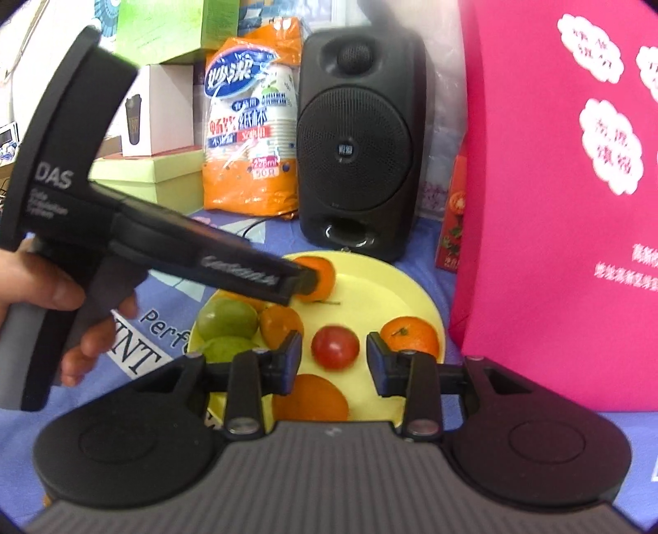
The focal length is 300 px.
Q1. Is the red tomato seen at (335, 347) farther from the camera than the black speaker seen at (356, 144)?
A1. No.

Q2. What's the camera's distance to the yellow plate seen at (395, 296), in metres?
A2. 0.25 metres.

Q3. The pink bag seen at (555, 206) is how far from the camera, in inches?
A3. 6 inches.

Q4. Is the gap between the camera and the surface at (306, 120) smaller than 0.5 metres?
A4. Yes.

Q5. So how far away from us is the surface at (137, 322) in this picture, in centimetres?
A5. 23 centimetres.

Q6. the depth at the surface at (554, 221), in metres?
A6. 0.15 metres.

